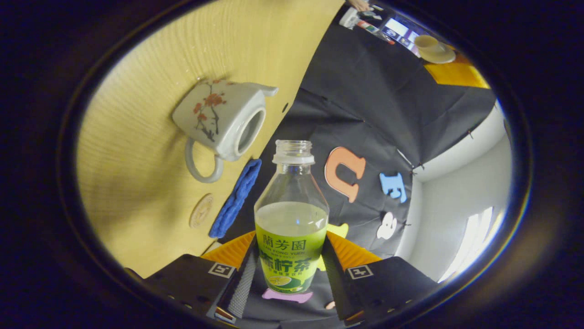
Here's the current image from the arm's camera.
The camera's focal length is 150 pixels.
Which one's nearer, the spot at 396,237 or the spot at 397,160? The spot at 396,237
Estimate the distance from the camera to the spot at 406,184. Approximately 112.5 cm
How far are the spot at 336,273 and the spot at 396,237 from each other? Approximately 133.7 cm
Which of the spot at 336,273 or the spot at 375,150 is the shorter distance from the camera? The spot at 336,273
Along the viewing direction, how far away is the spot at 292,149? Approximately 11.3 cm
i need the depth for the spot at 267,204 Approximately 10.8 cm
